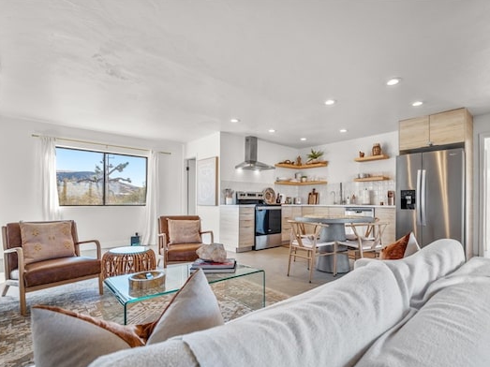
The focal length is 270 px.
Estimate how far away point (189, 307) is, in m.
0.653
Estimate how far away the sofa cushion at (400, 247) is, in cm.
169.4
